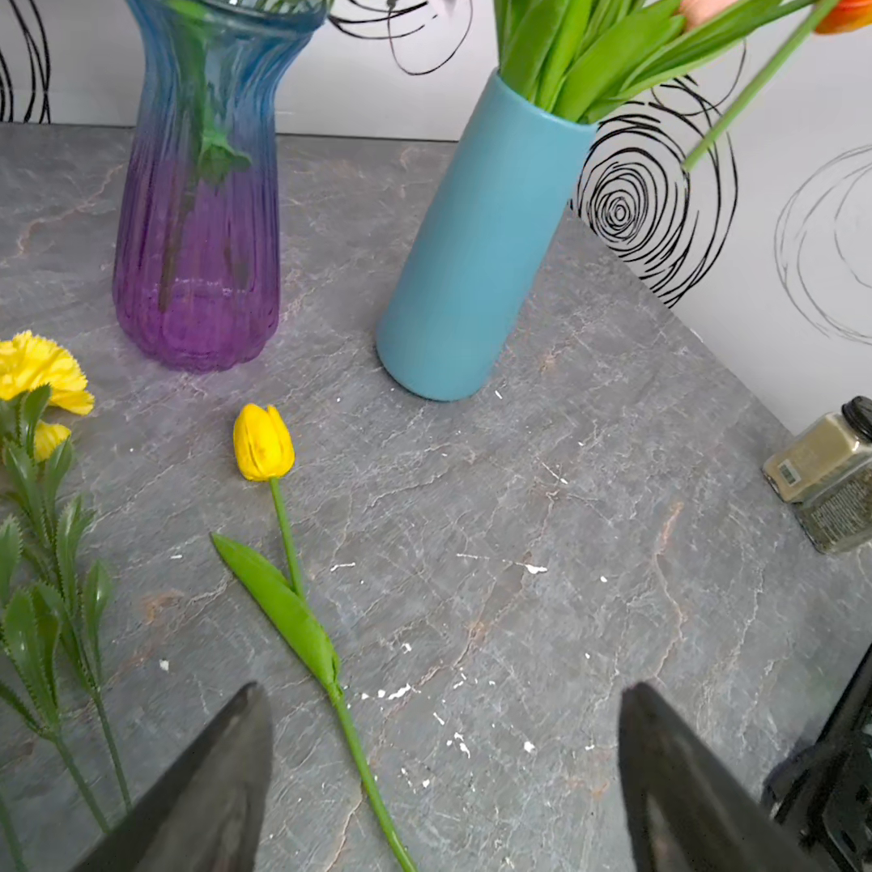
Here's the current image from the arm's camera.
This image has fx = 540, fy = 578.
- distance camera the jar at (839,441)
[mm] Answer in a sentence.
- The distance from the camera to the jar at (839,441) is 483 millimeters.
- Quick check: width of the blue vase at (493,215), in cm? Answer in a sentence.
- The estimated width of the blue vase at (493,215) is 8.3 centimeters.
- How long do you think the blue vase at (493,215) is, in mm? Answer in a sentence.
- The object referred to as the blue vase at (493,215) is roughly 207 millimeters long.
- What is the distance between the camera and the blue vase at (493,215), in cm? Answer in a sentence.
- Relative to the camera, the blue vase at (493,215) sits at a depth of 33.5 centimeters.
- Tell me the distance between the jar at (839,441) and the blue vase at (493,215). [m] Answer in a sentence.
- Taking depth into account, the jar at (839,441) and the blue vase at (493,215) are 0.380 meters apart.
